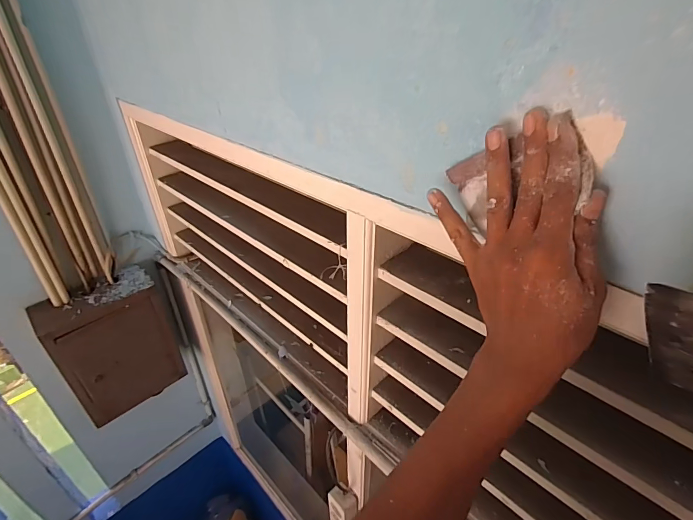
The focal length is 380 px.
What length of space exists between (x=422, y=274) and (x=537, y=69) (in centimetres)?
26.8

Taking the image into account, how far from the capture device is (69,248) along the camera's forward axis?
3.261ft

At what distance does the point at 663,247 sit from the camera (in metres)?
0.256

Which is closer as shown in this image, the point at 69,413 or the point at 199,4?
the point at 199,4

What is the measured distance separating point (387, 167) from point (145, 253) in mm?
1055

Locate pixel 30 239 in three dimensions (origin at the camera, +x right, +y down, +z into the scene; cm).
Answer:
(-78.5, -5.1, 90.6)

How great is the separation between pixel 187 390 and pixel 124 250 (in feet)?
2.298

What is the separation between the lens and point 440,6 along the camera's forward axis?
0.958ft

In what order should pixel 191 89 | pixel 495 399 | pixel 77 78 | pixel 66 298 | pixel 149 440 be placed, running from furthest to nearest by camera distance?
pixel 149 440 → pixel 66 298 → pixel 77 78 → pixel 191 89 → pixel 495 399

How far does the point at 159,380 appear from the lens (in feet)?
4.017

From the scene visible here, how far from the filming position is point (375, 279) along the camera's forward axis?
0.513m

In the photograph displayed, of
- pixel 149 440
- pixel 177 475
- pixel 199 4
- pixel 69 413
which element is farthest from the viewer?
pixel 177 475

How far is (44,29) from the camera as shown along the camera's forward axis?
2.617 ft

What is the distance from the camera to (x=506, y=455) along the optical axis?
1.559ft

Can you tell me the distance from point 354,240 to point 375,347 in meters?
0.202

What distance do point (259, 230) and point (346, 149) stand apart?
0.405 meters

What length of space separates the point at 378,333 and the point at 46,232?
0.901 meters

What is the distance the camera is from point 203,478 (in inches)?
71.46

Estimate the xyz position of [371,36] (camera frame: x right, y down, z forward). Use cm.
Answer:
(2.1, -20.1, 34.6)

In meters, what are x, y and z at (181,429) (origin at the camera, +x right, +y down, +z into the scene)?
(-0.710, 0.728, 1.584)

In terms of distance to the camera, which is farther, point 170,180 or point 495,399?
point 170,180

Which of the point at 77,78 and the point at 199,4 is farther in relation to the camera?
the point at 77,78

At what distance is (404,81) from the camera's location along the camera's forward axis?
338 mm
